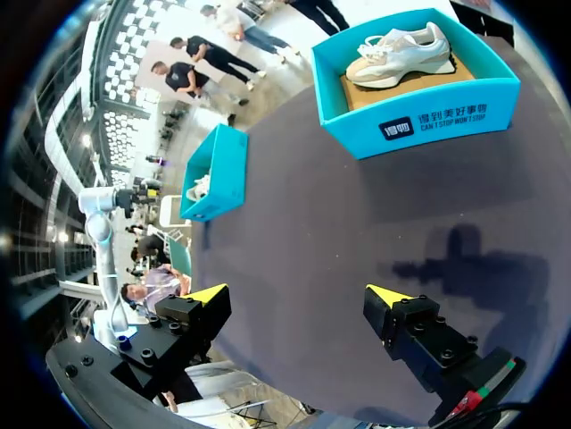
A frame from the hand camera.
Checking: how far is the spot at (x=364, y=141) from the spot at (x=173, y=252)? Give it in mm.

1588

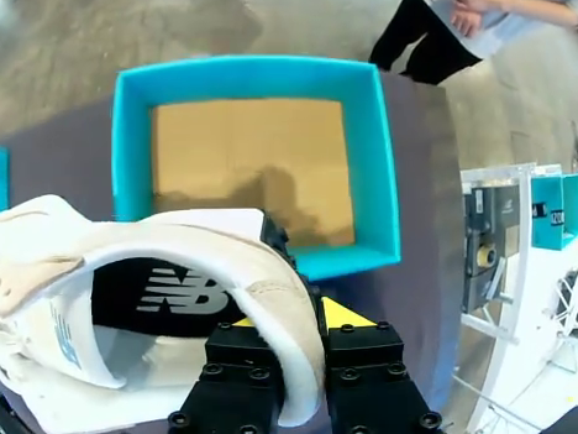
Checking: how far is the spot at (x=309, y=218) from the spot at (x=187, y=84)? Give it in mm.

302

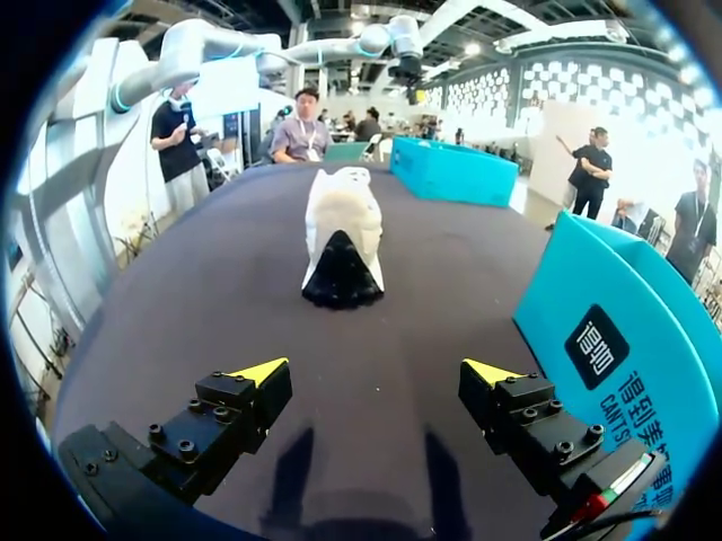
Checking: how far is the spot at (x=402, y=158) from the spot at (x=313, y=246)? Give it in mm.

583

